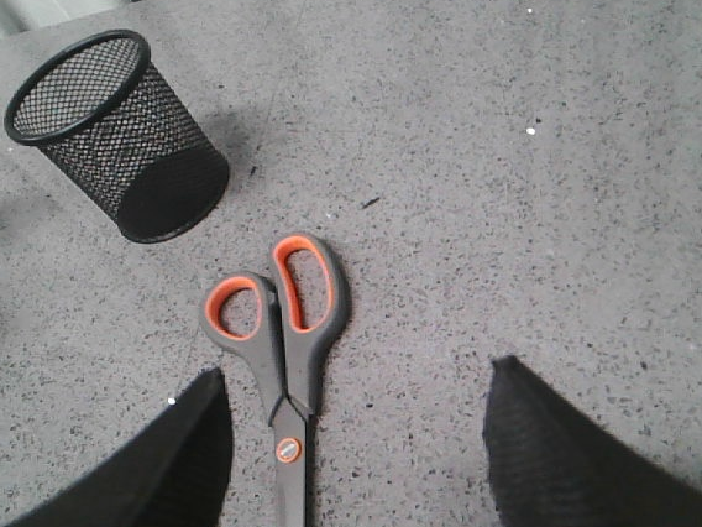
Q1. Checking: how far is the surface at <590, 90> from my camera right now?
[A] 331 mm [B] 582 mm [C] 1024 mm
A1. A

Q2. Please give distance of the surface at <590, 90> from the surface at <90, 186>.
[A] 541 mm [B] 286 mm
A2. B

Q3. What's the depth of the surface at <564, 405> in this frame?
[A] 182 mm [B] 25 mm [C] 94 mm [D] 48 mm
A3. C

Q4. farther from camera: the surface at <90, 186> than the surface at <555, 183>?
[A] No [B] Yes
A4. B

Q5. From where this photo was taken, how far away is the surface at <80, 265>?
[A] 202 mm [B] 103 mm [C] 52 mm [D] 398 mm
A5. D

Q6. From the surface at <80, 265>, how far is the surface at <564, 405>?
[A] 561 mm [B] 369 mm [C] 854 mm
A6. B

